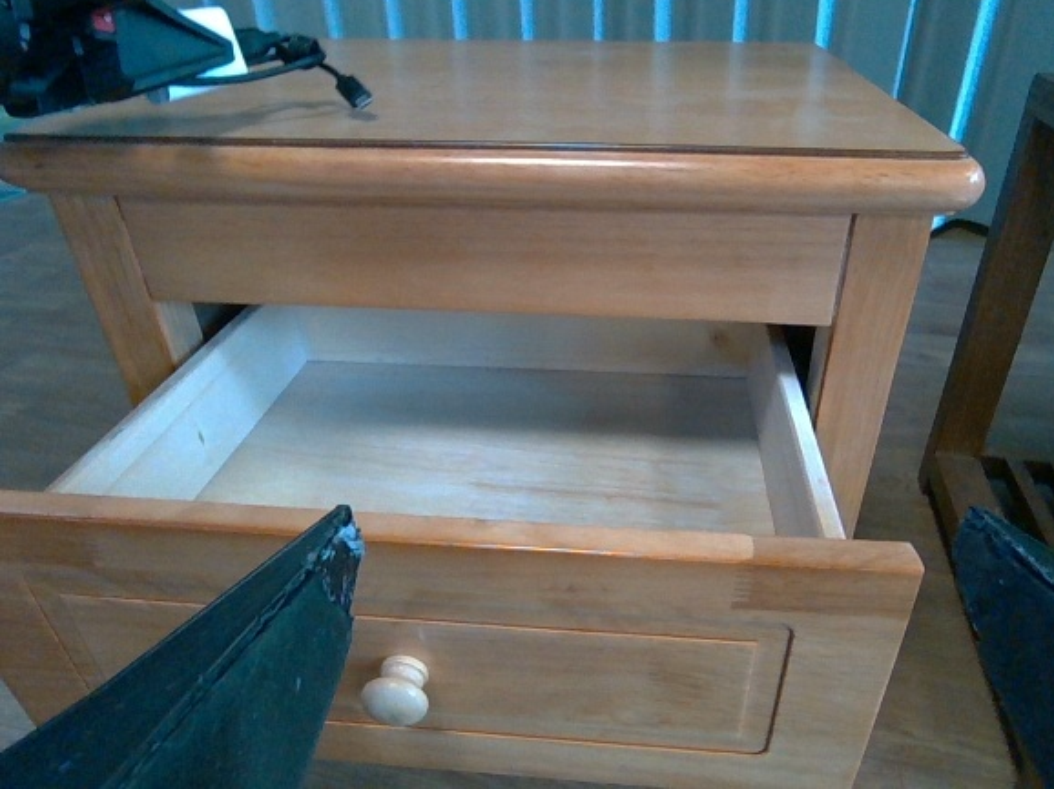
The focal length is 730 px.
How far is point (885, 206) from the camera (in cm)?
33.0
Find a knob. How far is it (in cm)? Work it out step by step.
Pixel: (394, 698)
Edges: (361, 691), (423, 691)
Apparent span = 423 − 361 = 62 px
Actual span ≈ 2.3 cm
Depth = focal length × actual span / apparent span = 730 × 2.3 / 62 = 27.1 cm
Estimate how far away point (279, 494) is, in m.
0.43
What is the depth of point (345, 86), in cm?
39.7
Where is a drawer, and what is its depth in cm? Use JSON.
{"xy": [630, 589], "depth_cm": 25.0}
